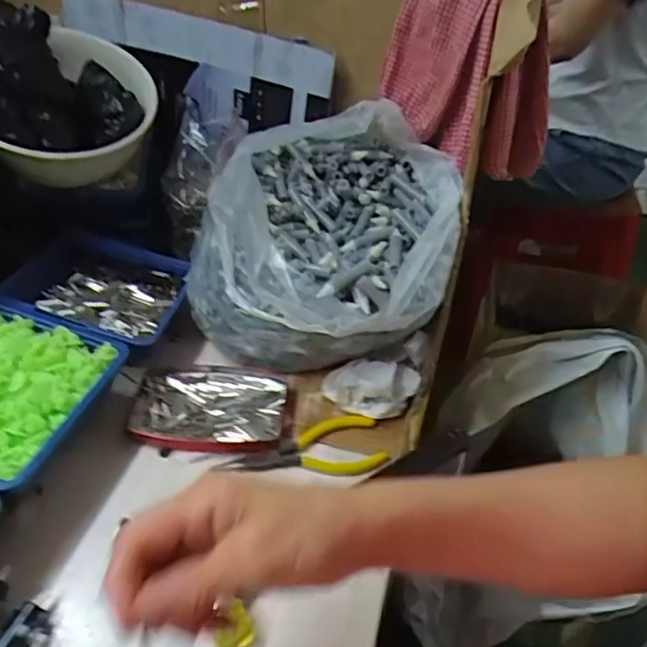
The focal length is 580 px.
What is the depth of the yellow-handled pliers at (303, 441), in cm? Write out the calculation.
Edges: (221, 463), (384, 463)
Real size parallel to the image plane ≈ 12.4 cm
Size in the image = 384 - 221 = 163 px
Depth = focal length · real size / size in the image = 580 · 12.4 / 163 = 44.1 cm
